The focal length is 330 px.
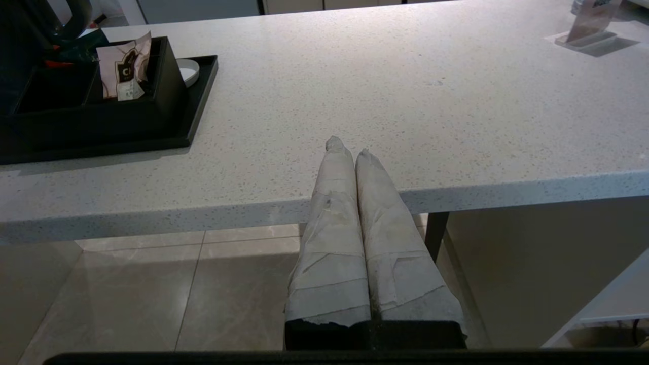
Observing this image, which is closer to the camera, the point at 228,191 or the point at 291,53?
the point at 228,191

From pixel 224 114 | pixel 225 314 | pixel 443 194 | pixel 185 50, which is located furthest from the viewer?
pixel 225 314

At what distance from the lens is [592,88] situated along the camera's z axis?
1.435ft

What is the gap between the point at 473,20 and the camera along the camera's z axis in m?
0.602

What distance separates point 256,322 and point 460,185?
106.8 cm

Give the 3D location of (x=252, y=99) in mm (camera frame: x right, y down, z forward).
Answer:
(-103, -120, 459)

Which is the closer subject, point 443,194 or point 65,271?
point 443,194

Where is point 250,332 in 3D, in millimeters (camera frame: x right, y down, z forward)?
(-271, 531, 1166)

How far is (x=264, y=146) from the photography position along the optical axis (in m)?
0.387

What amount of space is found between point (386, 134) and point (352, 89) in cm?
11.0

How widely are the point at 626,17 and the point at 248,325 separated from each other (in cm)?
129.9

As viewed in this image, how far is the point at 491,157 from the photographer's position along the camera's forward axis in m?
0.359

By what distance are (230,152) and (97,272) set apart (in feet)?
4.439

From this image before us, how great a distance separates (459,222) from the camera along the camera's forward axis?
121.2cm

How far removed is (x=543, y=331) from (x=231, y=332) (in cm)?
96.7

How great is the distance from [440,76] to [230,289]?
1127mm

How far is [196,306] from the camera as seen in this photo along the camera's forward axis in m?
1.243

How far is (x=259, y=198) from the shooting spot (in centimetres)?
33.5

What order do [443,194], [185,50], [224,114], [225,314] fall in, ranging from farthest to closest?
[225,314], [185,50], [224,114], [443,194]

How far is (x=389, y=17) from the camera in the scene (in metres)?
0.632

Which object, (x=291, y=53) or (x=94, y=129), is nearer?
(x=94, y=129)

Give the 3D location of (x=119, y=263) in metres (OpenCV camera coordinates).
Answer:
(-0.881, 0.336, 1.382)

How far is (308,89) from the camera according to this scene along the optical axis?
1.544 feet
